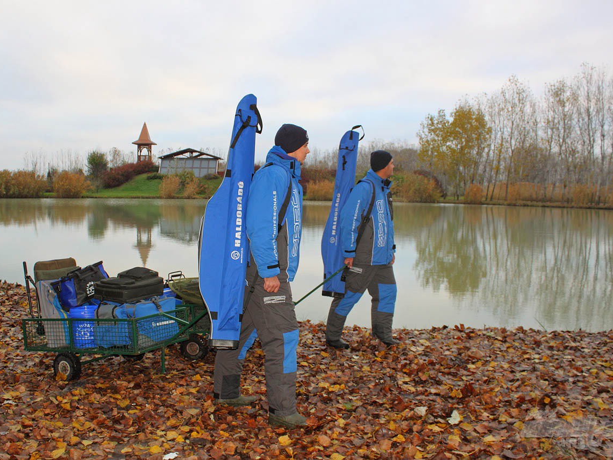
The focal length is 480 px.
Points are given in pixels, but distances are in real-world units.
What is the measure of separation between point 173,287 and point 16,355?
200 cm

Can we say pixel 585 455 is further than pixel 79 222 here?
No

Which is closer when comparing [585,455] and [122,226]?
[585,455]

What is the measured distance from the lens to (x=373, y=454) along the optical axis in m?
3.17

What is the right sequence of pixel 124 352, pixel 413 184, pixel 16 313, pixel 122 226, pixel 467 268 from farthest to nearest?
pixel 413 184 → pixel 122 226 → pixel 467 268 → pixel 16 313 → pixel 124 352

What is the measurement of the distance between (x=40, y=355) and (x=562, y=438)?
5110 mm

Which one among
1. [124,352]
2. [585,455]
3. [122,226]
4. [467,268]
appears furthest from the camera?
[122,226]

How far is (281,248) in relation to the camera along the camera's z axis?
3.60 metres

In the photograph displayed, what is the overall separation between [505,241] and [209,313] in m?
16.4

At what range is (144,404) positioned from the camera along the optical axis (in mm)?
3862

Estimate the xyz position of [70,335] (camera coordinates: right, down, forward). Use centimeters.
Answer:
(-219, 98, 437)

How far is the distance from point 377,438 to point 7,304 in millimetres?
6806

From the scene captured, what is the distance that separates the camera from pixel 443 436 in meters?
3.47

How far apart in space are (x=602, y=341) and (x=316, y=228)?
1473 cm

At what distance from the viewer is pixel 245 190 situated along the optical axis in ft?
11.9

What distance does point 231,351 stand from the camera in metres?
3.83

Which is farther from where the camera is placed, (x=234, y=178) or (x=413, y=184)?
(x=413, y=184)

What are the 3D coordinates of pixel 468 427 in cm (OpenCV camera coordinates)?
(121, 149, 360)

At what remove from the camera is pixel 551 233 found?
2051 cm

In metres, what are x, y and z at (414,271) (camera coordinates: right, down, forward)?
(2.69, 1.03, 11.91)

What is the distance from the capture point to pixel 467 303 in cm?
904

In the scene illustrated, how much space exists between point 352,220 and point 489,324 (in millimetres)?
3664

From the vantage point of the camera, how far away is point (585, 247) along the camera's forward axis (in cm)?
1650
